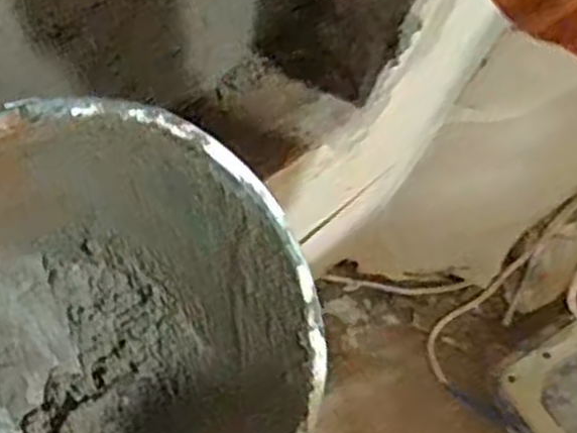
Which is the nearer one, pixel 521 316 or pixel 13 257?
pixel 13 257

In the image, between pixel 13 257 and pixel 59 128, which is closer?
pixel 59 128

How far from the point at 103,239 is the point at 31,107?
0.155 meters

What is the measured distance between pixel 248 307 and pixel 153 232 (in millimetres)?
79

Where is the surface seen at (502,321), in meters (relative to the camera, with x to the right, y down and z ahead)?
(0.396, 0.198, 1.595)

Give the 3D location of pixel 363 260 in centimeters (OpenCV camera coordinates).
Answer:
(13.6, 8.3, 154.2)

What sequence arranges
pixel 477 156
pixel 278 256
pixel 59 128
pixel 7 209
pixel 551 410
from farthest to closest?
pixel 477 156, pixel 551 410, pixel 7 209, pixel 278 256, pixel 59 128

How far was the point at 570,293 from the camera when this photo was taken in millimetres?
1312

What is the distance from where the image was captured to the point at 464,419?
1580mm

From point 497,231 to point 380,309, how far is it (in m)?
0.255

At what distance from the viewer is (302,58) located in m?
0.703

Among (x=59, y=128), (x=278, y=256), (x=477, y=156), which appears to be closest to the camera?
(x=59, y=128)

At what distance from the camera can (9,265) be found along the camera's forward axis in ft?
1.764

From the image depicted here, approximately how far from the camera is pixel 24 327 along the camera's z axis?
1.760 feet

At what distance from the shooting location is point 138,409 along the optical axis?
0.526 m

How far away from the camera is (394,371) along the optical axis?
5.225 ft

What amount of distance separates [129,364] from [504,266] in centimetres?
114.6

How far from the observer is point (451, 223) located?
1.549 metres

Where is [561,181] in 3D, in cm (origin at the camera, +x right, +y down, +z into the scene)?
(47.4, -6.2, 151.8)

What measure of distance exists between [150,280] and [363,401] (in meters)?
1.121

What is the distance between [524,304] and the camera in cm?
160.1

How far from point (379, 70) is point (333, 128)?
8.4 cm

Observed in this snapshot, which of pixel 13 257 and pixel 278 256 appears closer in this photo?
pixel 278 256
